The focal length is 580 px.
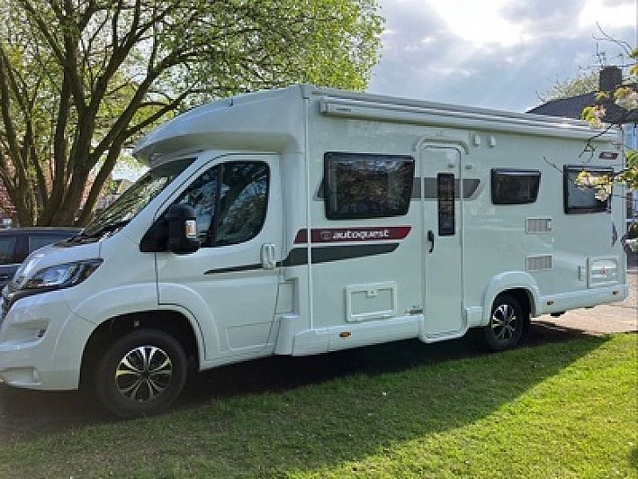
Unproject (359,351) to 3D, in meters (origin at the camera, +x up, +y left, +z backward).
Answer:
(-1.39, -0.50, -7.15)

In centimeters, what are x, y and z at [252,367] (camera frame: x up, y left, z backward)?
(-143, 74, -645)

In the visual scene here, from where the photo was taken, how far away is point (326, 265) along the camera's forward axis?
5539 millimetres

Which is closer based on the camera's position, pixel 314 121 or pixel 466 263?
pixel 314 121

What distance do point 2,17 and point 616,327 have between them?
14.5m

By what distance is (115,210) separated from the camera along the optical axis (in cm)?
540

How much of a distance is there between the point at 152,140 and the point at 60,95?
11.8 metres

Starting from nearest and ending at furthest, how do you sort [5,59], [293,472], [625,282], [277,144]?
[293,472]
[277,144]
[625,282]
[5,59]

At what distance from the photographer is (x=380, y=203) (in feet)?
19.4

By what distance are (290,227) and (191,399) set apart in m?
1.85

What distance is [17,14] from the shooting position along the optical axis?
13.1 m

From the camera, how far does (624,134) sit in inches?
261

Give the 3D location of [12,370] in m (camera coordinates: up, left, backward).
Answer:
(-1.04, 2.43, -4.57)

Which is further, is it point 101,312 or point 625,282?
point 625,282

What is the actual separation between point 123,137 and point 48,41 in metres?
3.38

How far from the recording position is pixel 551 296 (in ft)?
24.1

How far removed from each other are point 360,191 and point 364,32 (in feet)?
35.4

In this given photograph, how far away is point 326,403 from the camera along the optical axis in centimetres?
509

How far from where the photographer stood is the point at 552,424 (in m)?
4.66

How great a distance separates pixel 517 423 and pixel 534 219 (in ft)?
10.6

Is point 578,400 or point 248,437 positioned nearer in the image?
point 248,437

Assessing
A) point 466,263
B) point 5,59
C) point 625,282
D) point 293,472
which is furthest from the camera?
point 5,59

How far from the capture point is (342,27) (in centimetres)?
1411
